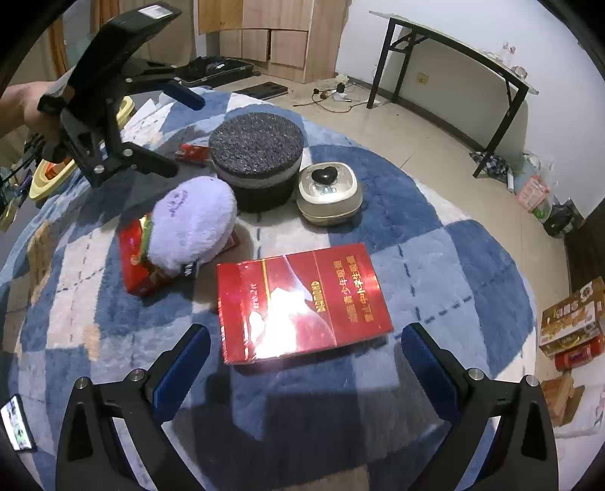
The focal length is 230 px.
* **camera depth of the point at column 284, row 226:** 16.3 centimeters
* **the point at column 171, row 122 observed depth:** 26.3 centimeters
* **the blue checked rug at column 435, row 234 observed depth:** 15.9 centimeters
